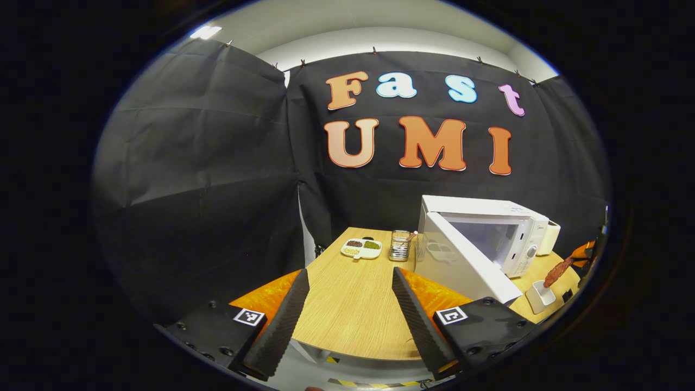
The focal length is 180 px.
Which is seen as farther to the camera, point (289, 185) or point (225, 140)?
point (289, 185)

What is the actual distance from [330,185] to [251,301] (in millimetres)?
1012

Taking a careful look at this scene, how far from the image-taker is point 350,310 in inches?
14.21

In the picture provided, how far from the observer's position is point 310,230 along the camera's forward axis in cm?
122.8

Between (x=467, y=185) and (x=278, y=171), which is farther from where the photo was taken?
(x=278, y=171)

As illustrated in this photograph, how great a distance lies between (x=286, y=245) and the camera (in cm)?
102.0

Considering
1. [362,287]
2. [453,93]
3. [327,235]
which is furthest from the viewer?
[327,235]

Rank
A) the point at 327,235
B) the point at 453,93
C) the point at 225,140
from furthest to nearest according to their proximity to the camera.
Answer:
the point at 327,235
the point at 453,93
the point at 225,140

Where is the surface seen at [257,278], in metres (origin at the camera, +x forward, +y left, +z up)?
(0.772, 0.498, -0.496)

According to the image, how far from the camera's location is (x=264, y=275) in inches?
32.49

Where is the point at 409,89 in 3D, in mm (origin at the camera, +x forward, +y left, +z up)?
(762, -355, 711)

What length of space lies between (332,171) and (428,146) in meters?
0.576

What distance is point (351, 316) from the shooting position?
338mm

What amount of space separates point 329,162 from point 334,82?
0.620 m

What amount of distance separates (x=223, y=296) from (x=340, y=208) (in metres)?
0.913

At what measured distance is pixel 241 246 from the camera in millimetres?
704

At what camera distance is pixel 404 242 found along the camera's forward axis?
0.637 m

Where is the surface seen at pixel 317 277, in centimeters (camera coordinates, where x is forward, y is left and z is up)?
(51.2, 9.9, -28.9)

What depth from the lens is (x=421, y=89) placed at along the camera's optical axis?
73.9 centimetres

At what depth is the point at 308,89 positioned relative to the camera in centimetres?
94.0

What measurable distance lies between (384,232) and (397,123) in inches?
26.76

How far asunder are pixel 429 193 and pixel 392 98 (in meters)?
0.634

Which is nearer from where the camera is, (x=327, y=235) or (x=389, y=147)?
(x=389, y=147)
